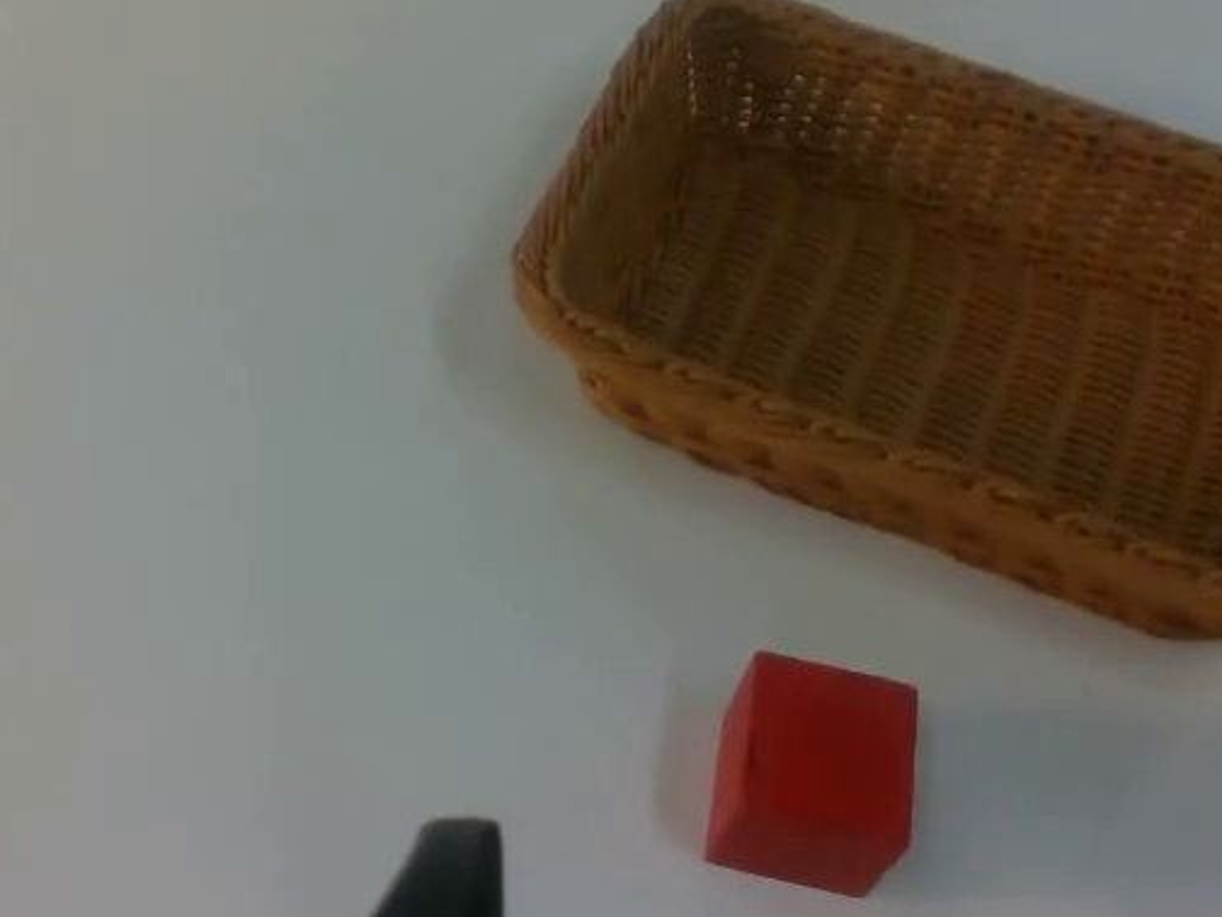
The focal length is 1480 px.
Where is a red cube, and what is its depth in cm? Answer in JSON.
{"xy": [813, 784], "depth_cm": 40.7}
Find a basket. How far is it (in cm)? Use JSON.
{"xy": [985, 314], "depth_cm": 56.0}
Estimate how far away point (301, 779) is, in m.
0.444
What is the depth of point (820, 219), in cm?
57.6
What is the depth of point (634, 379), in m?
0.461
